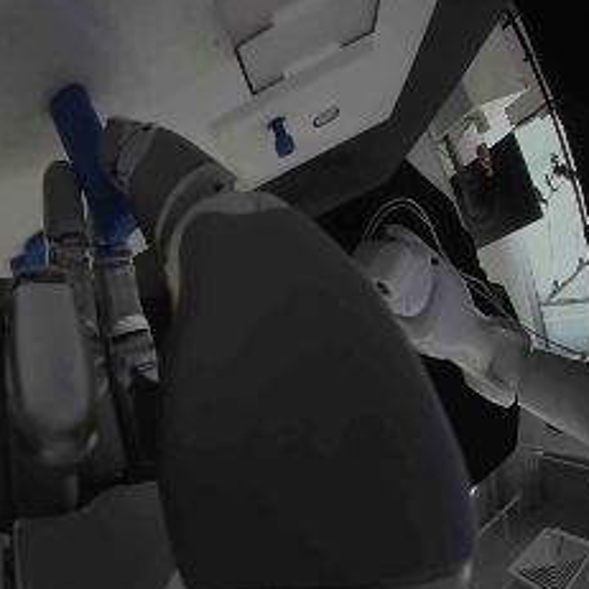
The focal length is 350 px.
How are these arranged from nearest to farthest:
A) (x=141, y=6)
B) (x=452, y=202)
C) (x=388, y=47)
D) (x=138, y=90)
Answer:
(x=141, y=6), (x=138, y=90), (x=388, y=47), (x=452, y=202)

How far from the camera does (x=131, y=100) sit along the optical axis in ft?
0.413

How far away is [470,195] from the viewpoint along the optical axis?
1668mm

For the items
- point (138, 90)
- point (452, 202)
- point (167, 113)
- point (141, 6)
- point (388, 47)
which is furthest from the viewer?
point (452, 202)

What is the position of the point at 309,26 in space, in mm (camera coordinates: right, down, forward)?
(11, -88, 129)

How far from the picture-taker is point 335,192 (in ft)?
1.918

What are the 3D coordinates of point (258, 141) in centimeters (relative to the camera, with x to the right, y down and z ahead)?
(-2.3, -8.9, 24.1)

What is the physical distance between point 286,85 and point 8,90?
14.8cm

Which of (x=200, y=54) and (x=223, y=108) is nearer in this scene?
(x=200, y=54)

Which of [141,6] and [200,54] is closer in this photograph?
[141,6]

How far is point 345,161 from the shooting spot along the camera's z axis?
43.6cm

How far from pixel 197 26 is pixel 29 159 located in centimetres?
8.9

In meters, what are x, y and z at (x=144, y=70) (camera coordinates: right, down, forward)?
(-0.060, -0.078, 0.124)

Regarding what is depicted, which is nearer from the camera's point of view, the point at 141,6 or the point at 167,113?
the point at 141,6

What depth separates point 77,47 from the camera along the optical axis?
8.3cm

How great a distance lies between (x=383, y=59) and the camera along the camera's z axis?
0.223 meters

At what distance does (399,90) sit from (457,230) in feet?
4.597

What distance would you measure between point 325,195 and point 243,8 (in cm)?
46.9

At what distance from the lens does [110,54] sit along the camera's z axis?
3.76 inches

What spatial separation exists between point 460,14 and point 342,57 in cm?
10.8

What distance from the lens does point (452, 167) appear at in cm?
168.6

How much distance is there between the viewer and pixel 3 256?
18.7cm

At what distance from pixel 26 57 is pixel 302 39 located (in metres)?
0.109
